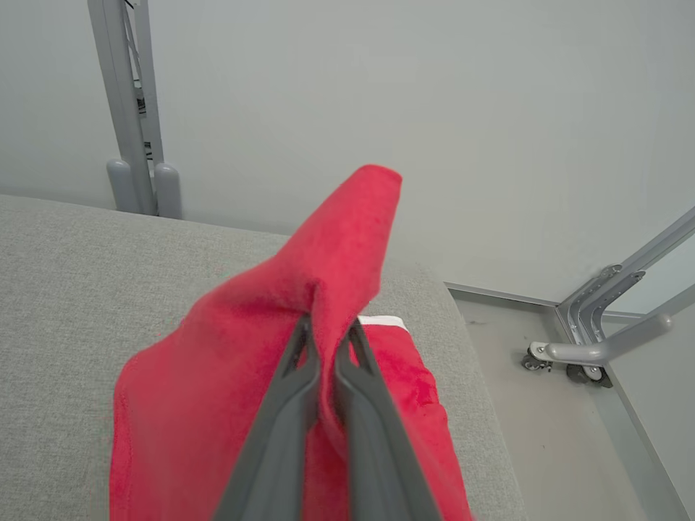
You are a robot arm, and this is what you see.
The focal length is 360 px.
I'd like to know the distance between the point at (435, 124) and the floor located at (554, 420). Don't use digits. sixty-nine centimetres
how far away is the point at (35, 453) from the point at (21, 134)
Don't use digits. fifty-seven centimetres
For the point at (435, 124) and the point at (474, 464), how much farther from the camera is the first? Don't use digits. twenty-nine centimetres
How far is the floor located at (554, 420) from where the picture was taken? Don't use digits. seventy-nine centimetres
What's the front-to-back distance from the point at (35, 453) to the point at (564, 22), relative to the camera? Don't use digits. thirty centimetres
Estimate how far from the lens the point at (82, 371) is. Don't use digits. twenty-three centimetres
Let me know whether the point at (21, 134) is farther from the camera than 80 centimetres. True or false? false
